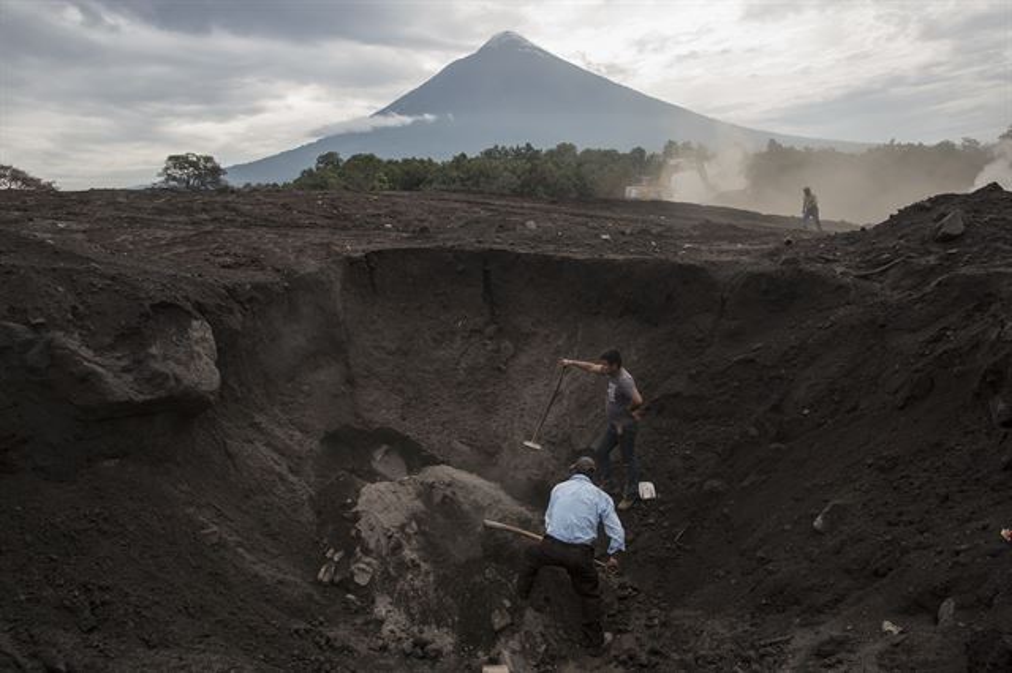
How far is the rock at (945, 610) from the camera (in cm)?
515.2
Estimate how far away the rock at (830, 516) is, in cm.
671.1
